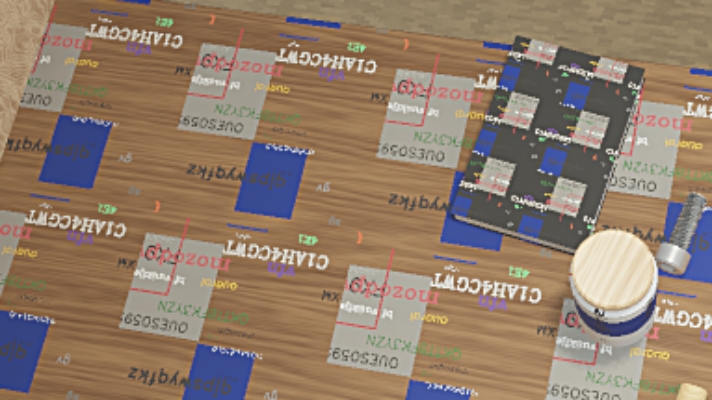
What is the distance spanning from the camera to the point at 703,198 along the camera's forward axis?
1043 mm

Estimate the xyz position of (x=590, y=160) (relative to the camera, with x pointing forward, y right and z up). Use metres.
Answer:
(1.083, 0.222, 0.038)

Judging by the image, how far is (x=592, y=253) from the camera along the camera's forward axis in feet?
3.064

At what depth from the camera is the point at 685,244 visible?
3.392ft

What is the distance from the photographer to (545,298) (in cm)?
106.9

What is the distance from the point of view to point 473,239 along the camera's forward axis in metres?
1.107

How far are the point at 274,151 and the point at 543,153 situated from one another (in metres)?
0.275

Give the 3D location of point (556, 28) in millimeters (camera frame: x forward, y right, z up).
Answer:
(2179, 379, 326)

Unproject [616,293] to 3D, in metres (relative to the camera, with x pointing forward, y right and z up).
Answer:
(0.918, 0.210, -0.075)

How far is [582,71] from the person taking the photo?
1.117 metres

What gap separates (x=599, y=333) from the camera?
1000mm

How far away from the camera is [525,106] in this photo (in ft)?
3.669

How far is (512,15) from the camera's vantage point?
221.0 cm
